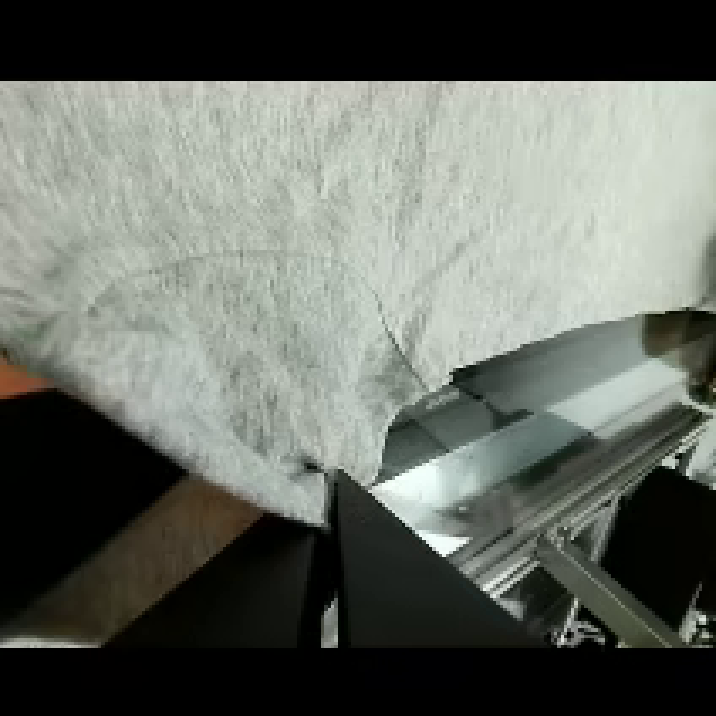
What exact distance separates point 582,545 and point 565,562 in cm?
11.3

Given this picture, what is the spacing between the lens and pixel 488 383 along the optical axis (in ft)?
1.41

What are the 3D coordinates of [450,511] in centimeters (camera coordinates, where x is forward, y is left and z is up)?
(41.6, -4.7, -7.9)

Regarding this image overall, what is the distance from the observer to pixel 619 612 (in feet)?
1.48

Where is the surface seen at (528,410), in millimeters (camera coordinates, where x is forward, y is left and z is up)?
(448, -93, -29)

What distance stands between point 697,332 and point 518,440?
288 millimetres

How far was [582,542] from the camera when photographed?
1.940 ft

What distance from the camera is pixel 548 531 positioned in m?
0.51

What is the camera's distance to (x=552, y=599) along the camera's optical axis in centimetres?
60.8

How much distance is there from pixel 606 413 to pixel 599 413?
1.5 centimetres

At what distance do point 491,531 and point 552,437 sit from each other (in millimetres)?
67

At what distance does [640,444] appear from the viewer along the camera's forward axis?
651 millimetres

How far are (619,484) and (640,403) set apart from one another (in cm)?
6.1

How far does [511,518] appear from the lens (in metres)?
0.50

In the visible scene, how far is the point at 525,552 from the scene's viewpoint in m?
0.49

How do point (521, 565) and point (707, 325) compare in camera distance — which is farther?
point (707, 325)

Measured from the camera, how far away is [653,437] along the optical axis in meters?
0.68

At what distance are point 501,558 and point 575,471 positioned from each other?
107mm

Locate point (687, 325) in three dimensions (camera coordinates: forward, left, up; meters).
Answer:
(0.646, -0.257, 0.025)
